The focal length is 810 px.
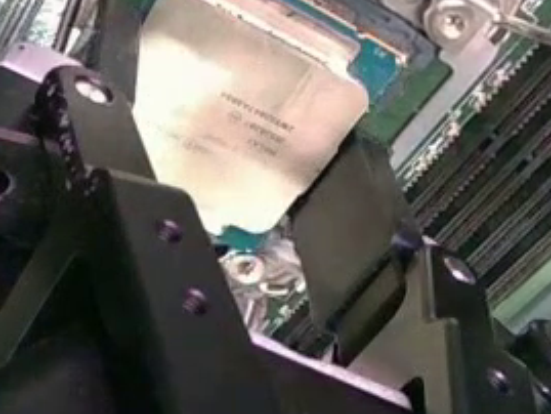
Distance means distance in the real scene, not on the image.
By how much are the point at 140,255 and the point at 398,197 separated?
71 mm

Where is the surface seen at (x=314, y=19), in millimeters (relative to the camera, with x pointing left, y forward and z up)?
(-7, 143, 33)

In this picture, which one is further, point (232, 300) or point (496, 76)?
point (496, 76)

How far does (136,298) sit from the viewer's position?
0.255 ft

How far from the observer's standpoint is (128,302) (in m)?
0.078

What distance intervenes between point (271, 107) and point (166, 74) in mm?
20

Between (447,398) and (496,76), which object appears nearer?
(447,398)

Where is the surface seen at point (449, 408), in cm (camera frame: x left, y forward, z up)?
(-1.9, 9.4, -2.2)

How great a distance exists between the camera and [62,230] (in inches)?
3.76

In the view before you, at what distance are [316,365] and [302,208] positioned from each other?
6.9 centimetres

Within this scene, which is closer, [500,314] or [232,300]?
[232,300]

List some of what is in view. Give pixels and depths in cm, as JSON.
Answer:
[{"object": "small flat square cpu", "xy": [250, 105], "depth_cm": 14.8}]

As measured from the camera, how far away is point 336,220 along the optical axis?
0.150 m

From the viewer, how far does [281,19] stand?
142 millimetres

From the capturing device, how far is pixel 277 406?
0.248ft

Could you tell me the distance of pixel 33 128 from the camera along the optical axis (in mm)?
109

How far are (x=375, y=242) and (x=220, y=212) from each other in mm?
37

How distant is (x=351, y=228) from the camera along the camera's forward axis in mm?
145
